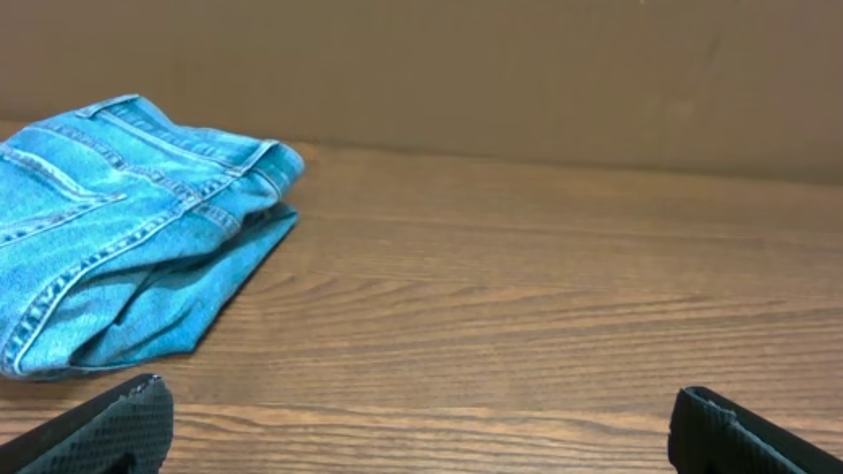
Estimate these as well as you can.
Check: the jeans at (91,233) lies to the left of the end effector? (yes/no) Yes.
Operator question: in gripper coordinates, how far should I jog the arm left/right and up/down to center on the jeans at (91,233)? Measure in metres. Left 0.198 m / down 0.071 m.
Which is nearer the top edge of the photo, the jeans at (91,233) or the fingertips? The jeans at (91,233).
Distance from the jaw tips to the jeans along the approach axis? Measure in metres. 0.203 m.
